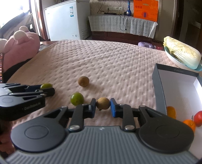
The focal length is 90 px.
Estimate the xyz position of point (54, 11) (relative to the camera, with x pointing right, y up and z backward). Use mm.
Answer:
(-928, 1289, -1284)

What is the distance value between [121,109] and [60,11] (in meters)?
1.905

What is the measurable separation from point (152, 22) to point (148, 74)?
4.659ft

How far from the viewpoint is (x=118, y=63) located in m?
0.283

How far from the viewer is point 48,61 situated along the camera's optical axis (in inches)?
12.18

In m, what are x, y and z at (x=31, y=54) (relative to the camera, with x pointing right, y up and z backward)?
(-0.305, 0.102, -0.310)

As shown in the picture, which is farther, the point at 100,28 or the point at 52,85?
the point at 100,28

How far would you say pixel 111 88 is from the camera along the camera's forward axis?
21.0cm

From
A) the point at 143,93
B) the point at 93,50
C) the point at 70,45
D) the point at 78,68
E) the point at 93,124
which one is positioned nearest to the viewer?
the point at 93,124

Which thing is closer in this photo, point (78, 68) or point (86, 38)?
point (78, 68)

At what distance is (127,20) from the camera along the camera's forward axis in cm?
130.2

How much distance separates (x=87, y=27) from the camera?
1.730 m

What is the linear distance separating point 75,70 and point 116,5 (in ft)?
6.365

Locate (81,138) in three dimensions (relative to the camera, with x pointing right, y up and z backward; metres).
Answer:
(-0.012, -0.036, -0.045)

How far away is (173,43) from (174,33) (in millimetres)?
1833

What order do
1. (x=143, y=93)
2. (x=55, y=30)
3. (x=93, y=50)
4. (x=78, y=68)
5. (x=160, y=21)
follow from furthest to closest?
(x=55, y=30)
(x=160, y=21)
(x=93, y=50)
(x=78, y=68)
(x=143, y=93)

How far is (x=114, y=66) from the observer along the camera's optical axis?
0.272m

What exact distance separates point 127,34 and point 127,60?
1.391 metres

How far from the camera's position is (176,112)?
0.470 feet

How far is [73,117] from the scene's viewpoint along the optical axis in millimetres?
68

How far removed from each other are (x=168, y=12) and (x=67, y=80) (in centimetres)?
208.6

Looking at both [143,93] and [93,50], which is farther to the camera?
[93,50]

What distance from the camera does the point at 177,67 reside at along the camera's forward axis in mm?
266
